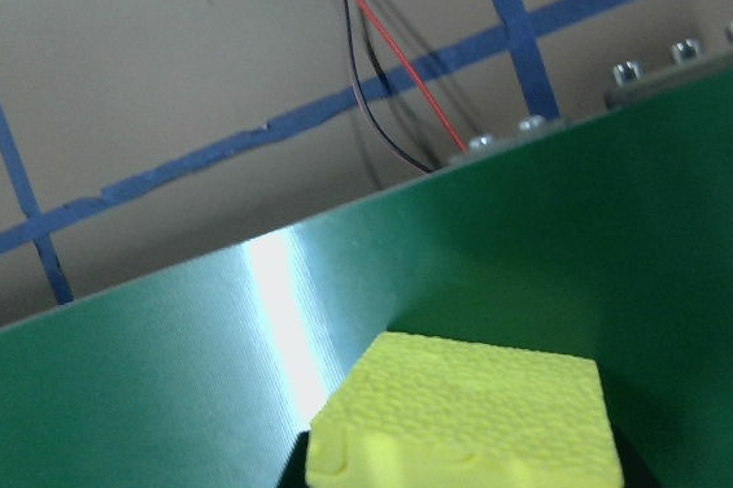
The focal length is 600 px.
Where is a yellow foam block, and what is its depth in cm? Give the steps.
Pixel: (450, 444)
Endpoints: (310, 441), (612, 441)
Span in pixels = 612 - 310 = 302 px
Real span: about 6.4 cm
Depth = focal length * real span / span in pixels = 600 * 6.4 / 302 = 12.7 cm
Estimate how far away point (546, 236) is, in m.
0.158
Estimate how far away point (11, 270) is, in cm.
29.2
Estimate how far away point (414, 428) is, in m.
0.127
